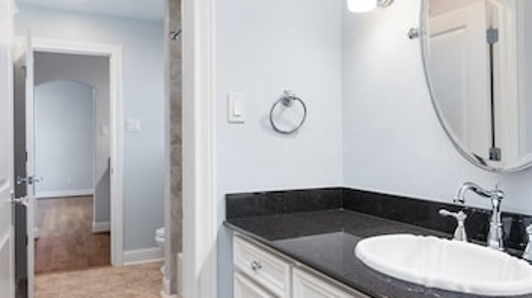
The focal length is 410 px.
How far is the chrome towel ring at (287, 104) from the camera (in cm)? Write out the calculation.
Opposite edges: (287, 90), (287, 135)
True size ≈ 18.9 cm
Apparent size = 135 - 90 = 45 px
Distance = focal length · true size / apparent size = 410 · 18.9 / 45 = 172.2 cm
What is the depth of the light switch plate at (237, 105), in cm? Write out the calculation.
Opposite edges: (236, 93), (236, 123)
True size ≈ 11.8 cm
Apparent size = 123 - 93 = 30 px
Distance = focal length · true size / apparent size = 410 · 11.8 / 30 = 161.3 cm
